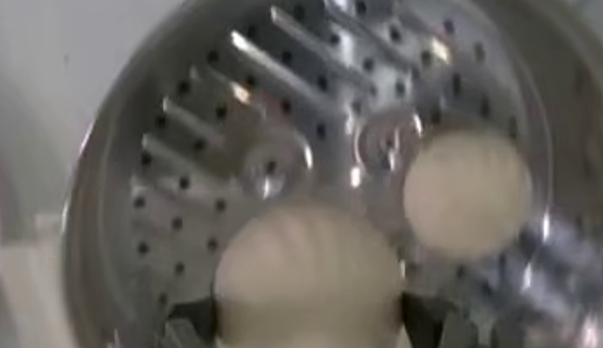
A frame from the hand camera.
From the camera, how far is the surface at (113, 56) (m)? 0.443m
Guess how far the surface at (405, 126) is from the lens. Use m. 0.346m
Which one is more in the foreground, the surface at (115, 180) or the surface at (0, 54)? the surface at (115, 180)
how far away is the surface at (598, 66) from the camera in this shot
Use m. 0.284m
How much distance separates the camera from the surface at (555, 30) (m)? 0.285m
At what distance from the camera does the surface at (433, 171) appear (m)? 0.329m
